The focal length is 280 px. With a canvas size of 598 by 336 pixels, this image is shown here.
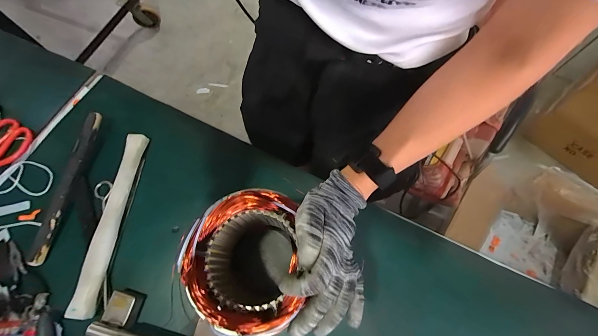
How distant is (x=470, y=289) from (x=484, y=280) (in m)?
0.027

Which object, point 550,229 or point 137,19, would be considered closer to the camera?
point 550,229

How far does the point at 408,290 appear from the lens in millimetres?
439

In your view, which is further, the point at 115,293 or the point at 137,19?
the point at 137,19

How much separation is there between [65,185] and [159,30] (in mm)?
1384

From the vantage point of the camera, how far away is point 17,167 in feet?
1.610

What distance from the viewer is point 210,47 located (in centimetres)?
148.7

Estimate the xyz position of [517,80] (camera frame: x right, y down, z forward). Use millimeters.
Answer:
(195, -78, 250)

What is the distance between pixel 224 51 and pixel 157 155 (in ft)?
3.730

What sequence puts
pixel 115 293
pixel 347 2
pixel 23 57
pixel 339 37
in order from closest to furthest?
pixel 347 2
pixel 339 37
pixel 115 293
pixel 23 57

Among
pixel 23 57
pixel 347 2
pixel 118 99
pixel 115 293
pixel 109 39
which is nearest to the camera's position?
pixel 347 2

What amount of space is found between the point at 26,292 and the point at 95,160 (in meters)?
0.222

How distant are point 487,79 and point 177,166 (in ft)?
1.629

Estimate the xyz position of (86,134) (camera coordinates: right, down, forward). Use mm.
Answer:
(-373, -59, 486)

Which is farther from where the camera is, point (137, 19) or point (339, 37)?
point (137, 19)

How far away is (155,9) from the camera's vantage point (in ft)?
5.097

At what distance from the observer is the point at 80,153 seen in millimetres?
476

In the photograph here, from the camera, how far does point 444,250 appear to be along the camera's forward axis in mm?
458

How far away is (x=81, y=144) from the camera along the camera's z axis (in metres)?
0.480

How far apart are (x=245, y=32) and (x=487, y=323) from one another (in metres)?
1.577

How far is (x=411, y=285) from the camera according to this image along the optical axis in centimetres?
44.2

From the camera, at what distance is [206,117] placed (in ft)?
4.486

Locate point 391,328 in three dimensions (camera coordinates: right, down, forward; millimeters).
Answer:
(139, 240, 418)
